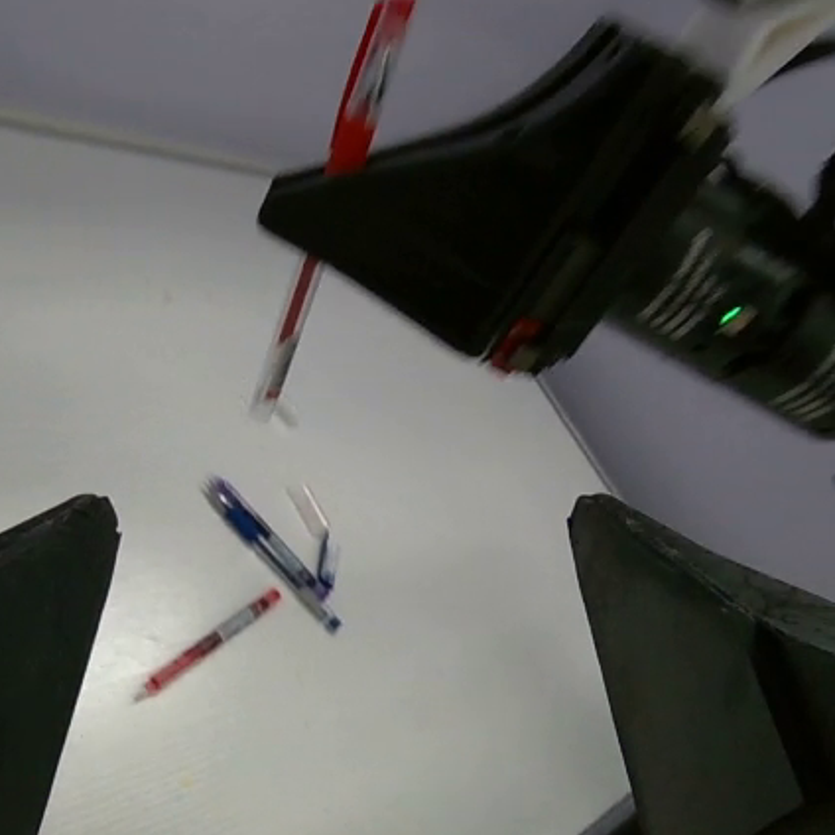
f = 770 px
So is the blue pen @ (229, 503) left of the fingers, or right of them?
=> left
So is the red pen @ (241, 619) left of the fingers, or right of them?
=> left
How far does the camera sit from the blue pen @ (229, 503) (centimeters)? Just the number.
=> 54
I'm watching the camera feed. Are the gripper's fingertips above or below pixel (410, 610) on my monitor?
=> above
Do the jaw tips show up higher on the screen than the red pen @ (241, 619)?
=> yes
